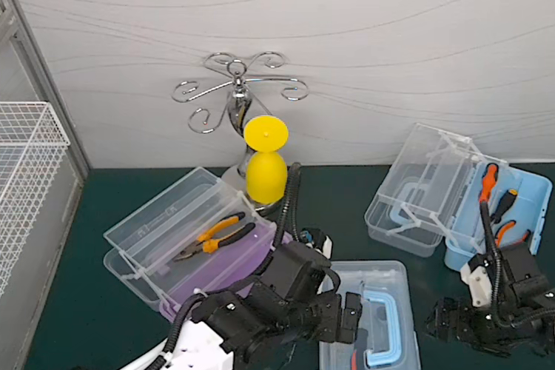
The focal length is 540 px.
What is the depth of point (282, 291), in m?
0.598
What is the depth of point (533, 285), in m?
0.708
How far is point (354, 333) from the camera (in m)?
0.716
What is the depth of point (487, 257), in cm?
73.9
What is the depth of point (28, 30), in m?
0.978
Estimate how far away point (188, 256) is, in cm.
97.2
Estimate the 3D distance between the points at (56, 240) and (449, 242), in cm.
80.9
